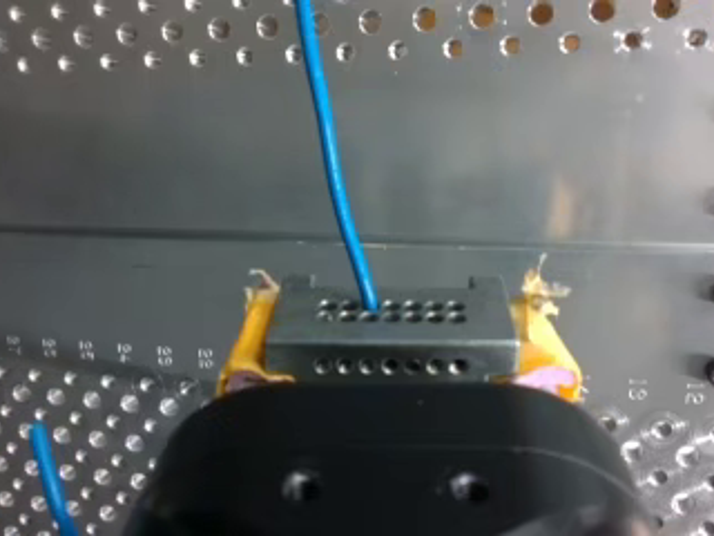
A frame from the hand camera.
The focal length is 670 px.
Is the connector at pixel (387, 320) nearer the camera than the spot at pixel (695, 195), or is it the reverse?
The connector at pixel (387, 320)

For this image, determine the depth of the spot at pixel (469, 476).
7.4 centimeters

From the camera's point of view, is the spot at pixel (195, 121) or the spot at pixel (331, 371) farther away?
The spot at pixel (195, 121)

How far from the camera would you say the spot at pixel (344, 150) is?
28.0 centimeters

